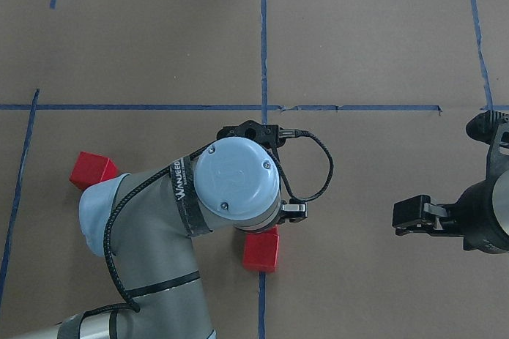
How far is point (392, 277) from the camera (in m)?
0.795
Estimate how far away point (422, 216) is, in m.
0.532
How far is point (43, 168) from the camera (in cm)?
85.6
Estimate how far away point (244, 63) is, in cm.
93.2
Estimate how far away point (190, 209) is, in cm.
48.7
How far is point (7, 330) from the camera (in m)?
0.762
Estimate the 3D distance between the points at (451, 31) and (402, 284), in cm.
48.8
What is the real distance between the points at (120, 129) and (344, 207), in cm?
40.6
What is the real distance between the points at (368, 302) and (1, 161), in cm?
64.2
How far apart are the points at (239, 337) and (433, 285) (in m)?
0.308
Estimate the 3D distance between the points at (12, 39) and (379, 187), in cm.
71.4
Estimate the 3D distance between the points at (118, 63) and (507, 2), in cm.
74.4
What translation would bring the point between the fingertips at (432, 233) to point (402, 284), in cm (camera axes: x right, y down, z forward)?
0.1, 9.8, 15.4
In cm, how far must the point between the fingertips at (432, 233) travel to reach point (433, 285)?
18.9
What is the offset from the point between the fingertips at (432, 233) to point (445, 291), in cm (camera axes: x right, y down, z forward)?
6.7, 10.8, 15.1
